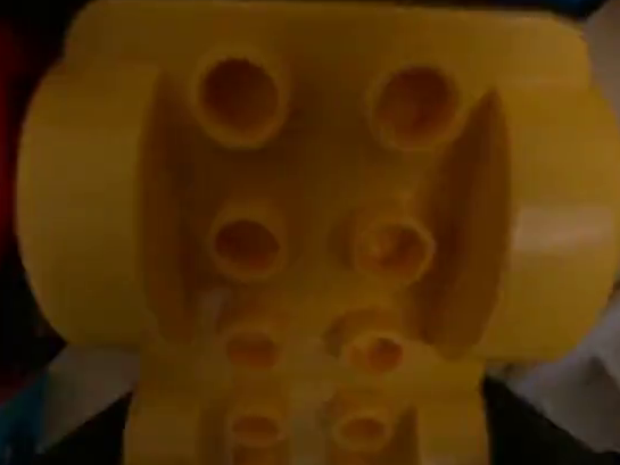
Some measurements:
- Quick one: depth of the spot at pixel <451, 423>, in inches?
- It's roughly 2.6 inches from the lens.
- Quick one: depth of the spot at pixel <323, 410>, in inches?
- It's roughly 2.8 inches from the lens.
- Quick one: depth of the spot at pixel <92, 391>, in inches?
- It's roughly 4.0 inches from the lens.
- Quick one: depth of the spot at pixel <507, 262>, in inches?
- It's roughly 1.9 inches from the lens.
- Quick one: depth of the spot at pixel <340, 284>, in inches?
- It's roughly 2.4 inches from the lens.
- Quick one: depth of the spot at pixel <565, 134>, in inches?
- It's roughly 1.9 inches from the lens.
